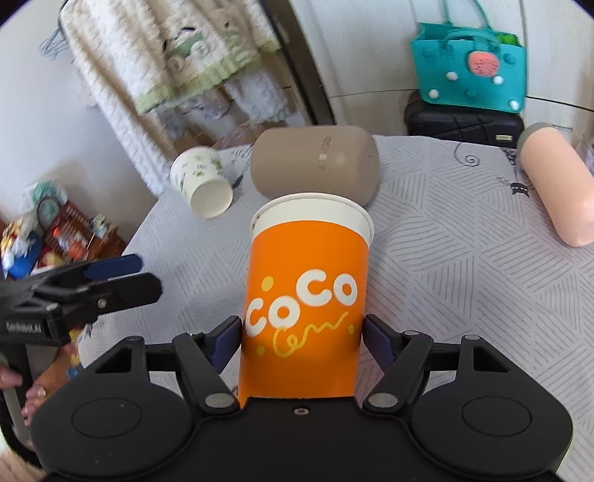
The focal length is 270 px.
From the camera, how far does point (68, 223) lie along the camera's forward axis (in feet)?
2.714

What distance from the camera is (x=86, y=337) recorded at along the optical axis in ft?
0.944

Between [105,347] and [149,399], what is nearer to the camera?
[149,399]

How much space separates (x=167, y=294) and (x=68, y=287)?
0.390ft

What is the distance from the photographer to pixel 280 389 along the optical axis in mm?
112

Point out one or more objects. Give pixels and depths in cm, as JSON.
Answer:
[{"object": "orange cup", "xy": [304, 293], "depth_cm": 12.9}]

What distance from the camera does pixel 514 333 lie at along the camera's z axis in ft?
0.472

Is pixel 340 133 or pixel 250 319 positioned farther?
pixel 340 133

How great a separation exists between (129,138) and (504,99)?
1.118 m

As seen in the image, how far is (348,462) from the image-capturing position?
38 mm

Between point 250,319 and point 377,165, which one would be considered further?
point 377,165

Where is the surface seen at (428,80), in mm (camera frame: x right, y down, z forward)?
(333, -456, 542)

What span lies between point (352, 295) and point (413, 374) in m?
0.071

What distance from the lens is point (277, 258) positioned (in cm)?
13.9

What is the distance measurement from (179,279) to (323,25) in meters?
0.846

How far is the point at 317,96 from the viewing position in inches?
43.73

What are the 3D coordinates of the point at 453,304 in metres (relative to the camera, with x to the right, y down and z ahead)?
(0.110, 0.033, 0.174)

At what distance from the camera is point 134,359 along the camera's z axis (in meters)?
0.070
